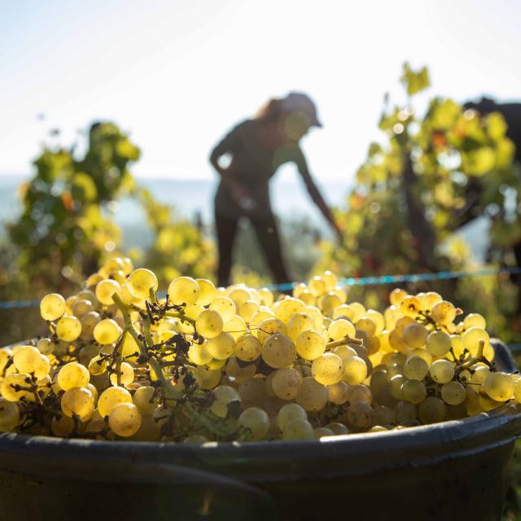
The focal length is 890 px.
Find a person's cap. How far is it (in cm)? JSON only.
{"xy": [301, 107], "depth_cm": 495.9}
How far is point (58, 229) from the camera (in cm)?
593.0
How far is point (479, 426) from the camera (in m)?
2.411
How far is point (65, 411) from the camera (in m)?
2.486
